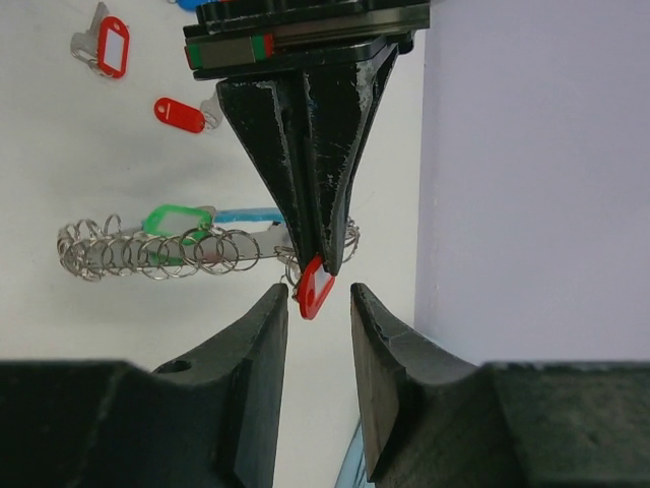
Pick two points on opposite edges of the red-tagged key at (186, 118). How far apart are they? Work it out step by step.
True size ~ 4.5 cm
Opposite edges: (155, 106), (204, 125)
Apparent size = sqrt((204 - 155)**2 + (125 - 106)**2) = 53 px
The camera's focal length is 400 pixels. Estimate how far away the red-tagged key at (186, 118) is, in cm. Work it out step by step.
Distance = focal length * true size / apparent size = 400 * 4.5 / 53 = 34.0 cm
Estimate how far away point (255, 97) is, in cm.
12.9
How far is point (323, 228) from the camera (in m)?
0.149
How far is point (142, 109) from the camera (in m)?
0.329
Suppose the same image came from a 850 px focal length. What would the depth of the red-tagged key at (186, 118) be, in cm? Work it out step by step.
Distance = focal length * true size / apparent size = 850 * 4.5 / 53 = 72.2 cm
